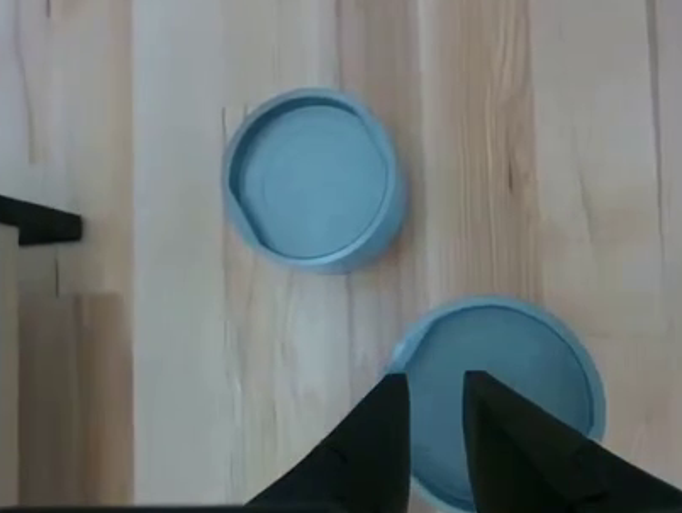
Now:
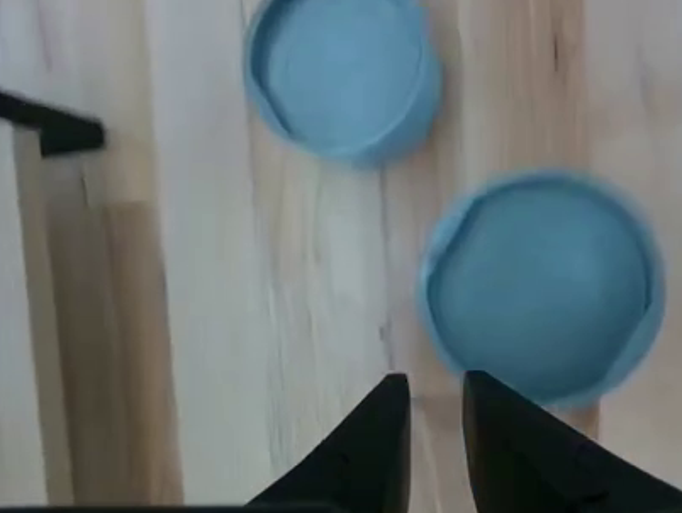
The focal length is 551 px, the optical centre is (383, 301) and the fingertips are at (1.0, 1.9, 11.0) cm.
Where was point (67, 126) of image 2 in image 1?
[46, 222]
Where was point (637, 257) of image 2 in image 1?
[580, 378]
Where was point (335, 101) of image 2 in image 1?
[306, 217]
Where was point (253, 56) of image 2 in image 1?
[232, 169]
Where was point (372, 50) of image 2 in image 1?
[342, 173]
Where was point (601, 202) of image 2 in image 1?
[547, 326]
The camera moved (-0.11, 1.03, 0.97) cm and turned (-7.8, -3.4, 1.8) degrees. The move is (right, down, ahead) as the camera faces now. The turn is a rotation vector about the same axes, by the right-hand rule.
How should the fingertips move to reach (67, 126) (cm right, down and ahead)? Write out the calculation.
Match in image 1: (46, 222)
Lens distortion: small
Without the rotation = (46, 222) rotated by (7.8, 3.4, -1.8) degrees = (78, 158)
Shift in y = 158 − 126 = 32 px
Pixels from centre = 158 − 301 = -143 px
Depth = (focal length × move down − pixels from centre × move ahead) / shift = (551 × 1.03 − (-143) × 0.97) / 32 = (567.53 − (-138.71)) / 32 = 706.24 / 32 = 22.1 cm
Right of the camera = (x − centre x) × depth / focal length = (67 − 383) × 22.1 / 551 = -12.7 cm
Down from the camera = (y − centre y) × depth / focal length = (126 − 301) × 22.1 / 551 = -7.0 cm
Offset = (right, down, depth) − fingertips = (-12.7, -7.0, 22.1) − (1.0, 1.9, 11.0) = (-13.7, -8.9, 11.1) cm
Between the fingers? no
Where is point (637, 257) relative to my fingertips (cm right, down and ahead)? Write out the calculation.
Match in image 1: (580, 378)
Lens distortion: small
Without the rotation = (580, 378) rotated by (7.8, 3.4, -1.8) degrees = (617, 297)
Shift in y = 297 − 257 = 40 px
Pixels from centre = 297 − 301 = -4 px
Depth = (focal length × move down − pixels from centre × move ahead) / shift = (551 × 1.03 − (-4) × 0.97) / 40 = (567.53 − (-3.88)) / 40 = 571.41 / 40 = 14.3 cm
Right of the camera = (x − centre x) × depth / focal length = (637 − 383) × 14.3 / 551 = 6.6 cm
Down from the camera = (y − centre y) × depth / focal length = (257 − 301) × 14.3 / 551 = -1.1 cm
Offset = (right, down, depth) − fingertips = (6.6, -1.1, 14.3) − (1.0, 1.9, 11.0) = (5.6, -3.0, 3.3) cm
Between the fingers? no
